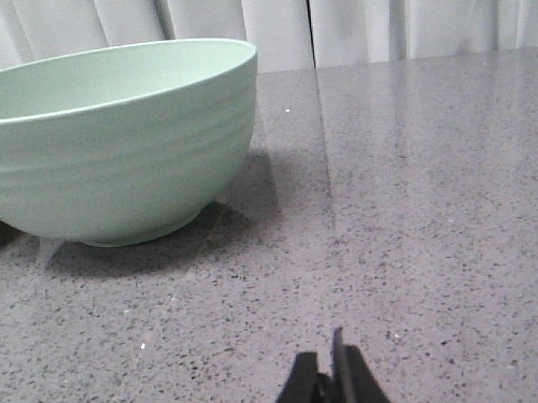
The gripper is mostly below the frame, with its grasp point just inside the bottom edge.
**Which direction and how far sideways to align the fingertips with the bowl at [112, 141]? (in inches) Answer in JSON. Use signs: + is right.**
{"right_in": -4.0}

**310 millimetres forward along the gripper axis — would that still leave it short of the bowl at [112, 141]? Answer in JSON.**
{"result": false}

